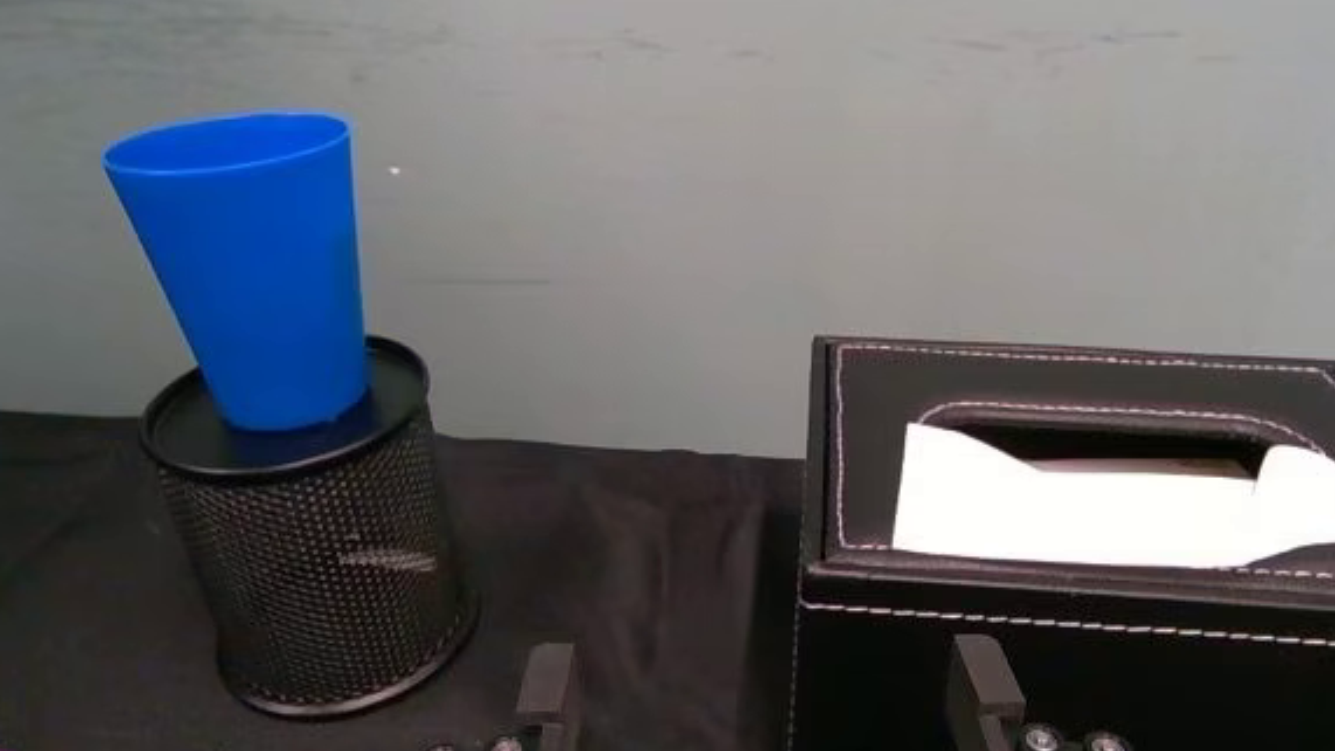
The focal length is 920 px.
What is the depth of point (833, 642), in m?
0.233
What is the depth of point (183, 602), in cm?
34.1
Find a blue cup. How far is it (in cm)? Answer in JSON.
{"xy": [239, 207], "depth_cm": 23.3}
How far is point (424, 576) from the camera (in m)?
0.296
